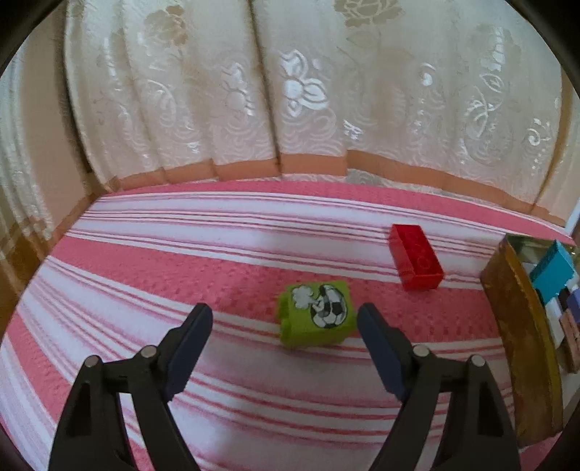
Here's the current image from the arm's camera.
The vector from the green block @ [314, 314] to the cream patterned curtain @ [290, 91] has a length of 230 mm.
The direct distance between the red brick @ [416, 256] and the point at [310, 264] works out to 92 mm.
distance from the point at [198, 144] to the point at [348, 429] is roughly 357 mm
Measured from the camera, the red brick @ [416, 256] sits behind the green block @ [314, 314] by 47 mm.
